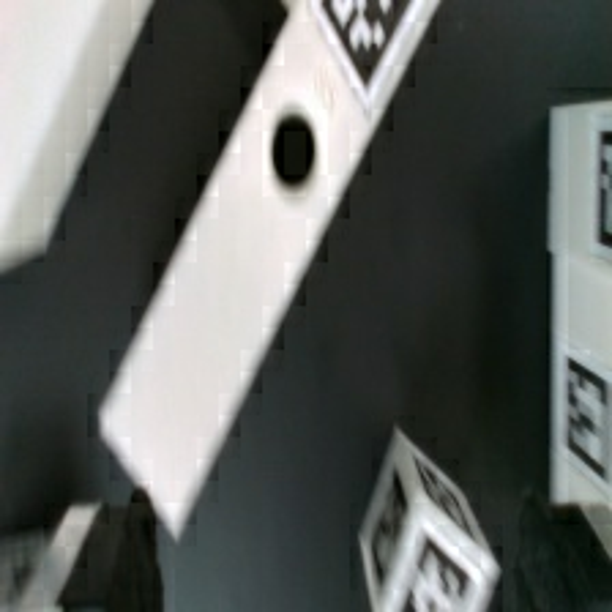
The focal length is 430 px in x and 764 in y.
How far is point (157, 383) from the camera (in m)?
0.142
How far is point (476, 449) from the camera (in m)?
0.182
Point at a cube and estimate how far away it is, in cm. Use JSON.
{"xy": [433, 525], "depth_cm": 15.0}
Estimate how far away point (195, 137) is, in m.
0.163
